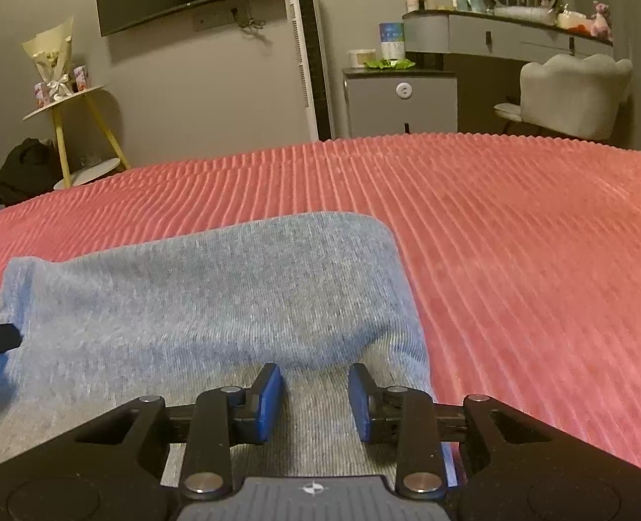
What distance separates the point at 45,346 from the camera? [inches] 6.9 in.
Is the point at 573,121 nearer to the point the photo was taken from than the point at 254,81? Yes or no? Yes.
Work out how far the point at 442,32 is from the camera's viewpoint. [inches] 42.4 in.
Give an estimate of the distance between the point at 187,93 and the point at 442,32. [inches] 47.5 in.
Please tell me the depth of the point at 187,93 as seen from the camera. [inches] 63.9 in.
Let me check the distance from the point at 167,119 to the point at 254,81. [inches] 19.2 in.
